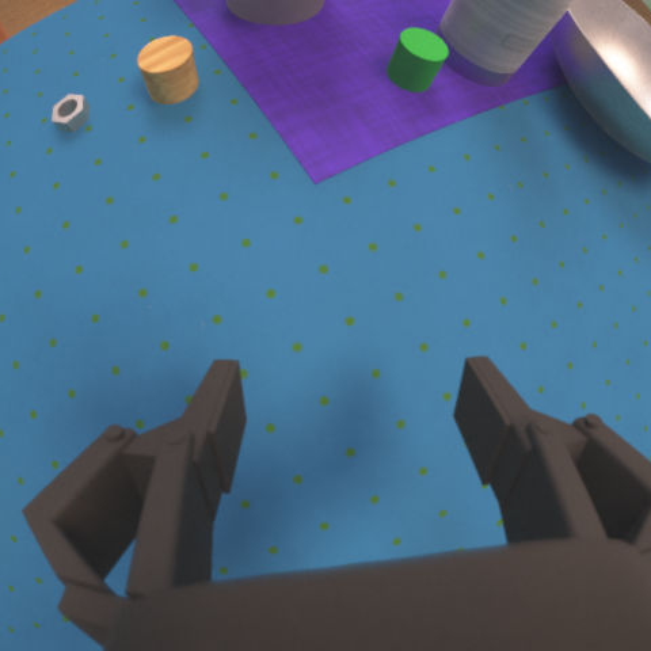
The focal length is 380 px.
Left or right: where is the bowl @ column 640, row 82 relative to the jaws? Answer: Right
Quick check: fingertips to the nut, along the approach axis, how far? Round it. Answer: ~10 cm
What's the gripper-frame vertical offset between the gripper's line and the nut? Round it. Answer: Up 11 cm
